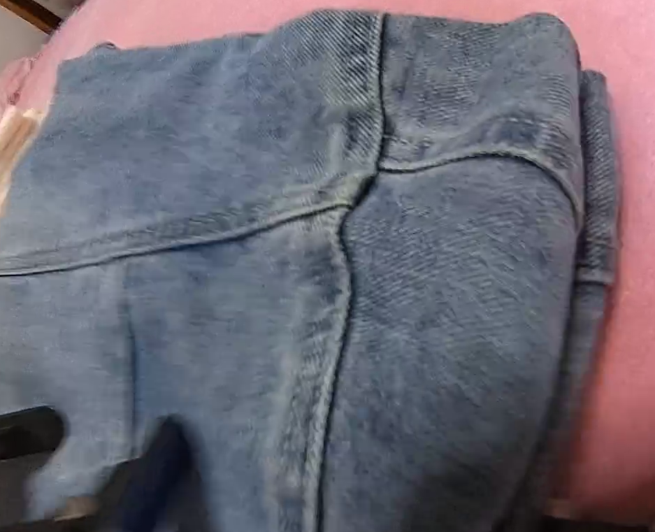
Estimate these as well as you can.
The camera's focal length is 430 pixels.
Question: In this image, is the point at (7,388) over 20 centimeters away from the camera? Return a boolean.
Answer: False

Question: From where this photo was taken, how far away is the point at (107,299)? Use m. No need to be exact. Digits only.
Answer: 0.13

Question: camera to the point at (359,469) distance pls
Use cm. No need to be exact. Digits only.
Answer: 8

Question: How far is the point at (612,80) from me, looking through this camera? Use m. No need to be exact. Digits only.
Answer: 0.11

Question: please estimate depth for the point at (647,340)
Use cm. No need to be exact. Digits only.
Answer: 8

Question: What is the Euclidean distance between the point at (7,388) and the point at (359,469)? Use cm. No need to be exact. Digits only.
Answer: 15

